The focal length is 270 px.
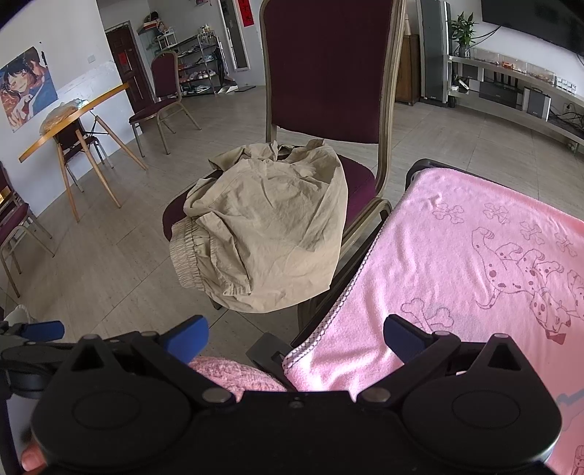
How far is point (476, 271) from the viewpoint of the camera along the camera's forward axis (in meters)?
0.366

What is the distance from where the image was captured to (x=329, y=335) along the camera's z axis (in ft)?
1.149

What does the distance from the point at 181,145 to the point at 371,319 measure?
220.0 cm

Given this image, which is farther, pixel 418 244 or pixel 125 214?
pixel 125 214

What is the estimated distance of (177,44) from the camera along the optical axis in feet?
9.882

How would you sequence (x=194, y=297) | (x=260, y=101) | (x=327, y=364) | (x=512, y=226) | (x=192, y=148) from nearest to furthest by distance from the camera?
(x=327, y=364)
(x=512, y=226)
(x=194, y=297)
(x=192, y=148)
(x=260, y=101)

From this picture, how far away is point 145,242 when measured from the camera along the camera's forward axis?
116.9 centimetres

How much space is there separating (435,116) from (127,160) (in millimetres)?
2738

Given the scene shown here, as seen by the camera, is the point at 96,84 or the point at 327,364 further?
the point at 96,84

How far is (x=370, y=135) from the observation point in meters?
0.508

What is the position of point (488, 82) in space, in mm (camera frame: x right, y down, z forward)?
(1476, -1320, 1379)

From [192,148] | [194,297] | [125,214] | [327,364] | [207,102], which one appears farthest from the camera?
[207,102]

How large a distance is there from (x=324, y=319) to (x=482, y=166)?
4.392 ft

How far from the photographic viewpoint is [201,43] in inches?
110.26

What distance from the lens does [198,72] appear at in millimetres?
3289

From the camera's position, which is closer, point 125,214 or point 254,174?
point 254,174

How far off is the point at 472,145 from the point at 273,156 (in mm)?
1382

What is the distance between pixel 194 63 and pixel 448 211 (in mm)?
4391

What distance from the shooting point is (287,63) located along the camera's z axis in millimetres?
526

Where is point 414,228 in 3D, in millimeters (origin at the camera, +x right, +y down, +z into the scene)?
(209, -43, 453)

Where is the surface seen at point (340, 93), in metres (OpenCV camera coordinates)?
(0.089, -0.336, 0.496)

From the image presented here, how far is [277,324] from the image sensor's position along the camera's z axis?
2.558 ft

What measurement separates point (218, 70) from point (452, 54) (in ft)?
10.191
